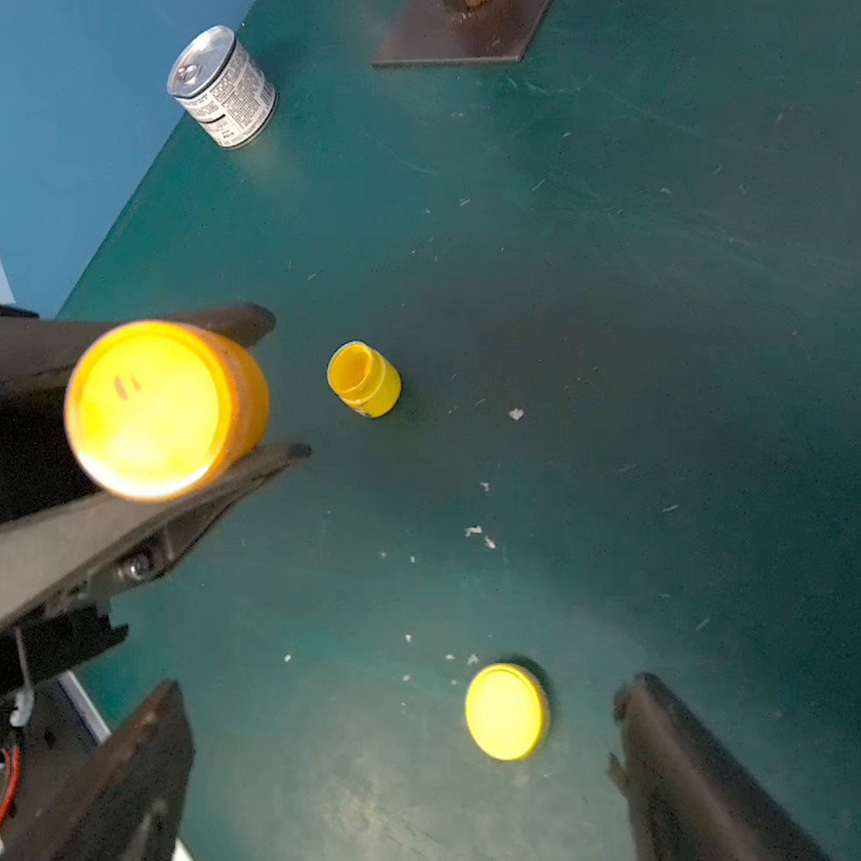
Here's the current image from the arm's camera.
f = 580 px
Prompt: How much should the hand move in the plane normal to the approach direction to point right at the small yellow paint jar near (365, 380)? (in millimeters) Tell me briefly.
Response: Shift 17 mm left and 51 mm down.

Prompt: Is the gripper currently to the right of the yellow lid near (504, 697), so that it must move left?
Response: nope

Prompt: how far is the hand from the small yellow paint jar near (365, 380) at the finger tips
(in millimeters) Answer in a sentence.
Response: The distance separating the small yellow paint jar near (365, 380) from the fingertips is 235 mm.

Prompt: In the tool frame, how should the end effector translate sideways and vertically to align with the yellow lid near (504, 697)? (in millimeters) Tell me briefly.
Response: Move the gripper 47 mm right and 133 mm down.

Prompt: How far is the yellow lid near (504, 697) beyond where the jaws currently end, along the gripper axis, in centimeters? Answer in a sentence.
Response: Ignoring sideways offset, the yellow lid near (504, 697) is ahead of the fingertips along the gripper's pointing direction by 10.6 cm.

